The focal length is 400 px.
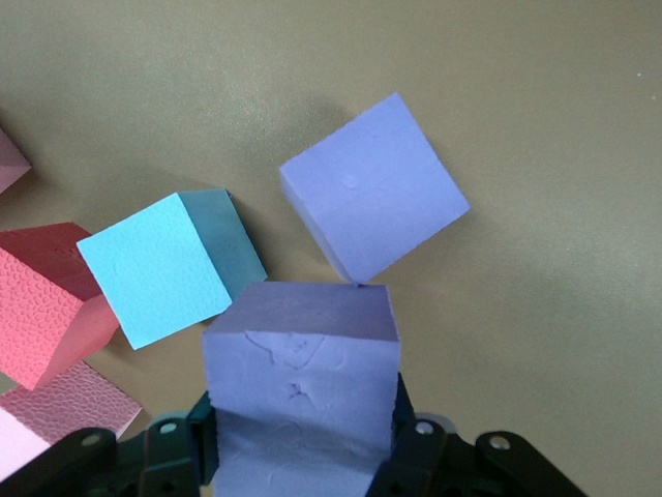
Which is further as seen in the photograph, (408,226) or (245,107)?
(245,107)

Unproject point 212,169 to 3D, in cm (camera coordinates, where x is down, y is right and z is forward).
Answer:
(-5.0, -7.3, 24.0)

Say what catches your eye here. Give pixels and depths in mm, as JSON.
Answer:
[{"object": "purple block", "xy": [303, 373], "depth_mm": 121}]

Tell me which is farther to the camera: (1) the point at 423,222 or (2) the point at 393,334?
(1) the point at 423,222

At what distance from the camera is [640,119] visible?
216 mm

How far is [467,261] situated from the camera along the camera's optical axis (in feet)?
0.778

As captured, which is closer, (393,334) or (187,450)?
(187,450)

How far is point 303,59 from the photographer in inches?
8.83

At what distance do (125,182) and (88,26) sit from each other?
0.090m

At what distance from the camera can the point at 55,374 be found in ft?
0.725

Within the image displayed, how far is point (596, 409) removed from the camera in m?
0.247

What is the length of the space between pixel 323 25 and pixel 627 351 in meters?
0.261

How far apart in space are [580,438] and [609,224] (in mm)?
136

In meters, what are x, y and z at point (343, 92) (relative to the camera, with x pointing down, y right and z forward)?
(-0.090, 0.005, 0.226)

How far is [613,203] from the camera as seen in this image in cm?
22.5

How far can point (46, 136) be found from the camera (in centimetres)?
24.4

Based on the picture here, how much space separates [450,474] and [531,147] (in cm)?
18.6

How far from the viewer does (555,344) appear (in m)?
0.242
